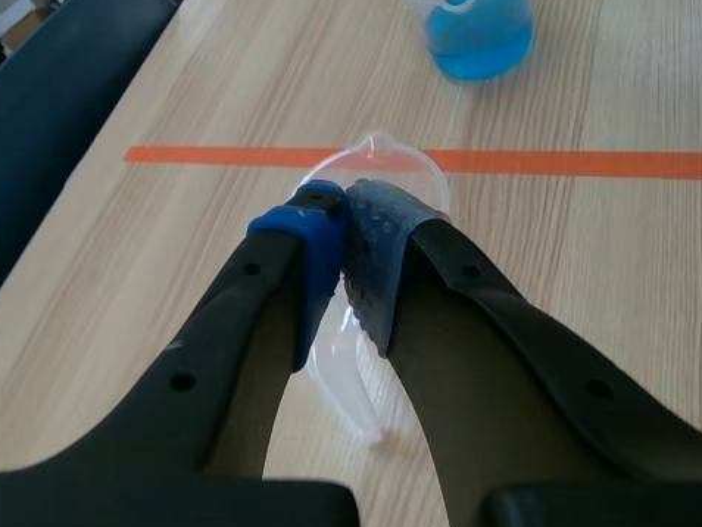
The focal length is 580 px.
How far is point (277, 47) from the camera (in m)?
0.585
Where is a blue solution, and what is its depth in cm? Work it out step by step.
Location: (479, 43)
Opposite edges: (433, 54), (531, 18)
Size in the image = sqrt((531 - 433)^2 + (54 - 18)^2) = 104 px
Actual size: about 7.0 cm
Distance = focal length * actual size / size in the image = 580 * 7.0 / 104 = 39.0 cm
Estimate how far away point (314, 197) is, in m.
0.106
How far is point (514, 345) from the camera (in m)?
0.065
